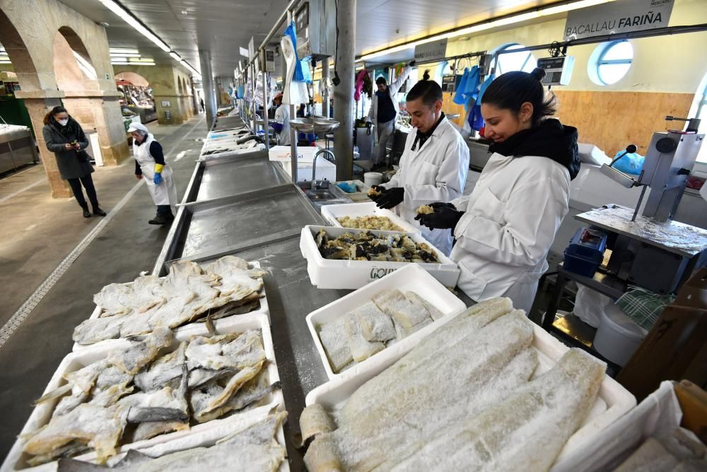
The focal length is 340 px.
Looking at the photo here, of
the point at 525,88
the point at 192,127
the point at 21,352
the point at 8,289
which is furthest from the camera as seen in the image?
the point at 192,127

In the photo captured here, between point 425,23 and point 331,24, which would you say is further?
point 425,23

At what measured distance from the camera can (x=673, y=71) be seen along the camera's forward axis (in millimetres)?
5559

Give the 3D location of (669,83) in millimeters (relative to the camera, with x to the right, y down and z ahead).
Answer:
(5304, -2554, 5652)

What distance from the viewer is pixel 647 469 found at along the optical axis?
2.07ft

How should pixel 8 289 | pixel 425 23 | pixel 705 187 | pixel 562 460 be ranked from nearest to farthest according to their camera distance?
pixel 562 460 → pixel 705 187 → pixel 8 289 → pixel 425 23

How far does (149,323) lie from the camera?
4.26 feet

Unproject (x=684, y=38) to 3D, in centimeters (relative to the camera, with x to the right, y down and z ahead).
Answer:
(526, -313, 534)

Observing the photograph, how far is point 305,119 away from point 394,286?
232cm

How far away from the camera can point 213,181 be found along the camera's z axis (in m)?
4.77

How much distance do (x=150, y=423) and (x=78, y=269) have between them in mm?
4979

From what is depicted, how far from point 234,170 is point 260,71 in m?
2.55

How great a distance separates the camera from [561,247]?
179 inches

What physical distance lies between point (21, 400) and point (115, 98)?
11692mm

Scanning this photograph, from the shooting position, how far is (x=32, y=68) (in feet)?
22.2

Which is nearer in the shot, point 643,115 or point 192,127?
point 643,115

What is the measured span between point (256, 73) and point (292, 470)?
937cm

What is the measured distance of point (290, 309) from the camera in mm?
1543

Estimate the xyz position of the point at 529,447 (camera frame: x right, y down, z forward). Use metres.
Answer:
(0.35, 0.42, 0.66)

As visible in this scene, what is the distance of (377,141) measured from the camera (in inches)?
401

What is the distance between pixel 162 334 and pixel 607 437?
1301 mm

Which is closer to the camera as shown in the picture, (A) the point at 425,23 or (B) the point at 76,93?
(A) the point at 425,23

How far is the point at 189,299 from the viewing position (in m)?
1.41
